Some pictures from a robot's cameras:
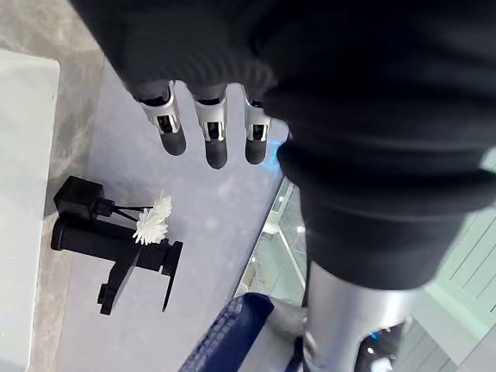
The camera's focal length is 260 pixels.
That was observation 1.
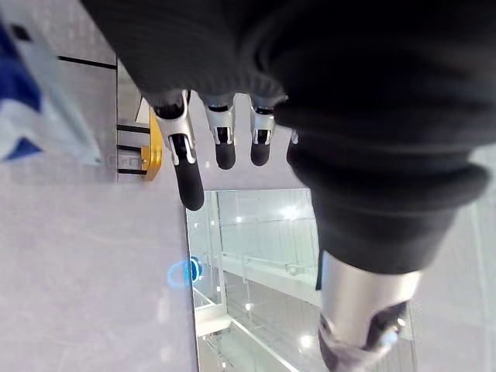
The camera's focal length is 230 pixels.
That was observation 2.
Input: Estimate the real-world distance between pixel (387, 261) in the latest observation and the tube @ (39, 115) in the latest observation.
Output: It comes to 40.4 cm.
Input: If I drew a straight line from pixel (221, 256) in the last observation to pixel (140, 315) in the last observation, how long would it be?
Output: About 14.4 cm, straight-line.
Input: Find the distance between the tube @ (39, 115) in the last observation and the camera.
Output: 29.7 cm from the camera.
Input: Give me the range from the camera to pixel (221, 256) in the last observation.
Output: 41.1 cm or so.
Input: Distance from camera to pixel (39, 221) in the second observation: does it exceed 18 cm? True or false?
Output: True
